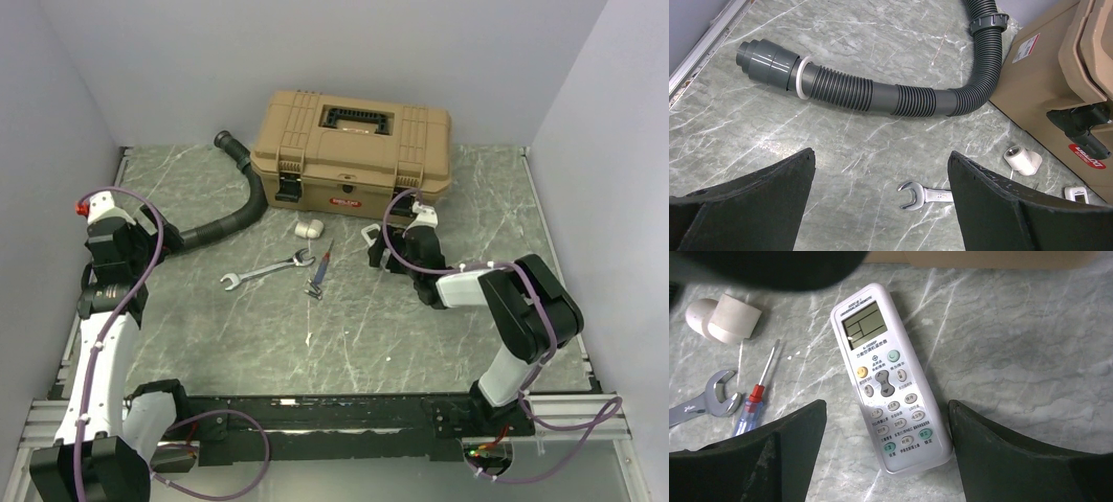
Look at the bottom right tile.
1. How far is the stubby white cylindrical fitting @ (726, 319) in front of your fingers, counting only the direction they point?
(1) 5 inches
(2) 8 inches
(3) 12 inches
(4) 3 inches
4
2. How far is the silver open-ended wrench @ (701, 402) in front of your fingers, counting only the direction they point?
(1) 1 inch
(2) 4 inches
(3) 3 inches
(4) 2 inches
4
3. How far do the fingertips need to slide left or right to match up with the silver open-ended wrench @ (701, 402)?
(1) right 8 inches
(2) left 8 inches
2
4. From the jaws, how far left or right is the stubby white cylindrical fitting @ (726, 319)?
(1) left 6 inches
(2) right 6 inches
1
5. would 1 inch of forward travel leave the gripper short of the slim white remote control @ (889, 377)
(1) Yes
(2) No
2
